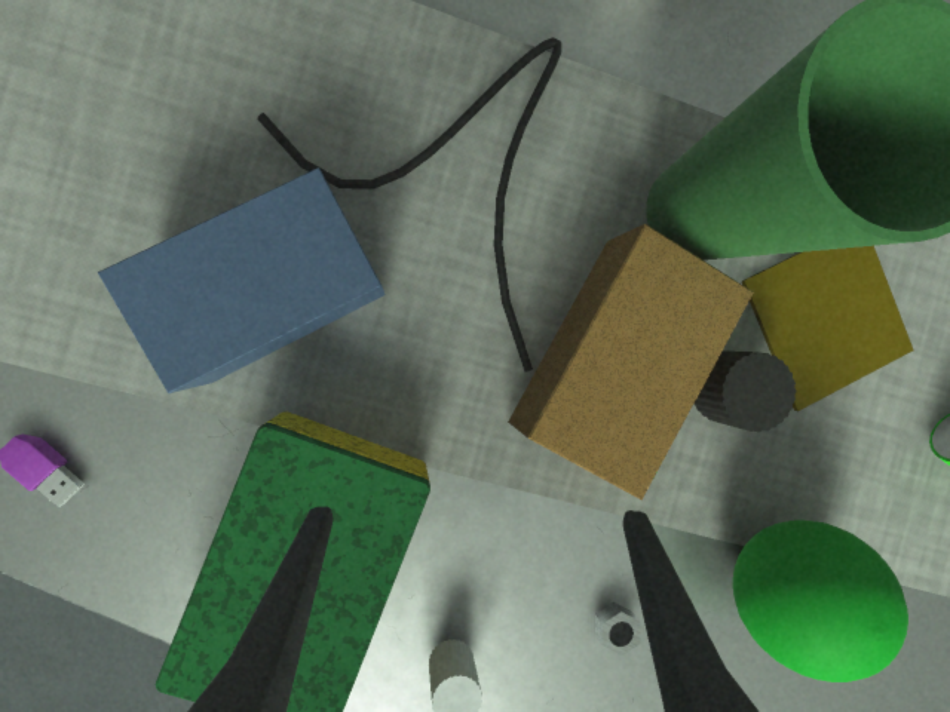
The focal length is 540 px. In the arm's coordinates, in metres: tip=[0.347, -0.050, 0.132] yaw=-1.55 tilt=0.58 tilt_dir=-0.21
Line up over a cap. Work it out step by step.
Cap: pixel (454, 678)
Spot straight below the gripper: (440, 429)
Gap right in the picture ~ 0.005 m
Gap up in the picture ~ -0.103 m
Picture right, in the arm's axes = (cos(yaw), sin(yaw)) = (cos(-1.55), sin(-1.55)) = (0.021, -1.000)
Picture up, in the arm's axes = (-sin(yaw), cos(yaw)) = (1.000, 0.021)
Move = gap right * picture right + gap up * picture up = 0.005 * (0.021, -1.000) + (-0.103) * (1.000, 0.021) = (-0.103, -0.007) m
New position = tip + move = (0.347, -0.050) + (-0.103, -0.007) = (0.244, -0.057) m
Length of the move = sqrt((-0.103)**2 + (-0.007)**2) = 0.103 m
Lined up before moving (within 0.02 m)? 0.103 >= 0.02, so no
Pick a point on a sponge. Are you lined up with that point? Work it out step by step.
Sponge: pixel (261, 534)
Spot straight below the gripper: (440, 429)
Gap right in the picture ~ -0.071 m
Gap up in the picture ~ -0.034 m
Picture right, in the arm's axes = (cos(yaw), sin(yaw)) = (cos(-1.55), sin(-1.55)) = (0.021, -1.000)
Picture up, in the arm's axes = (-sin(yaw), cos(yaw)) = (1.000, 0.021)
Move = gap right * picture right + gap up * picture up = -0.071 * (0.021, -1.000) + (-0.034) * (1.000, 0.021) = (-0.035, 0.070) m
New position = tip + move = (0.347, -0.050) + (-0.035, 0.070) = (0.312, 0.020) m
Length of the move = sqrt((-0.035)**2 + 0.070**2) = 0.078 m
Lined up (within 0.02 m)? 0.078 >= 0.02, so no
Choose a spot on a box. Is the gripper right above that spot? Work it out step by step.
Box: pixel (631, 358)
Spot straight below the gripper: (440, 429)
Gap right in the picture ~ 0.075 m
Gap up in the picture ~ 0.035 m
Picture right, in the arm's axes = (cos(yaw), sin(yaw)) = (cos(-1.55), sin(-1.55)) = (0.021, -1.000)
Picture up, in the arm's axes = (-sin(yaw), cos(yaw)) = (1.000, 0.021)
Move = gap right * picture right + gap up * picture up = 0.075 * (0.021, -1.000) + 0.035 * (1.000, 0.021) = (0.037, -0.074) m
New position = tip + move = (0.347, -0.050) + (0.037, -0.074) = (0.384, -0.124) m
Length of the move = sqrt(0.037**2 + (-0.074)**2) = 0.083 m
Lined up (within 0.02 m)? 0.083 >= 0.02, so no
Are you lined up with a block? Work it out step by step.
Block: pixel (244, 284)
Spot straight below the gripper: (440, 429)
Gap right in the picture ~ -0.075 m
Gap up in the picture ~ 0.062 m
Picture right, in the arm's axes = (cos(yaw), sin(yaw)) = (cos(-1.55), sin(-1.55)) = (0.021, -1.000)
Picture up, in the arm's axes = (-sin(yaw), cos(yaw)) = (1.000, 0.021)
Move = gap right * picture right + gap up * picture up = -0.075 * (0.021, -1.000) + 0.062 * (1.000, 0.021) = (0.060, 0.076) m
New position = tip + move = (0.347, -0.050) + (0.060, 0.076) = (0.407, 0.026) m
Length of the move = sqrt(0.060**2 + 0.076**2) = 0.097 m
Lined up (within 0.02 m)? 0.097 >= 0.02, so no
